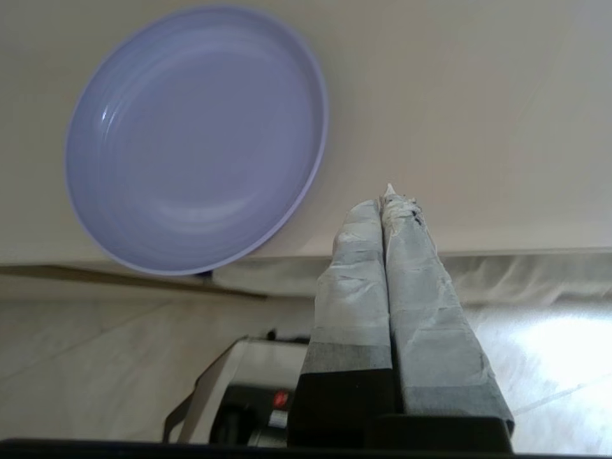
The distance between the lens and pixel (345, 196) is 10.9 inches.
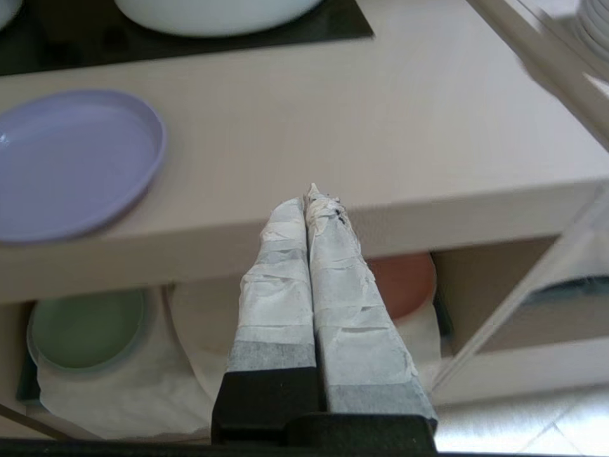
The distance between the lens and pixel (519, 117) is 16.9 inches.
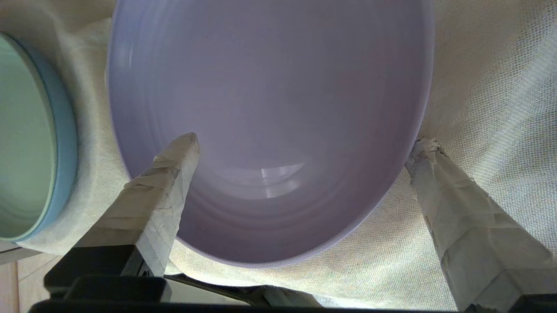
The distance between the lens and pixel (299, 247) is 5.5 inches.
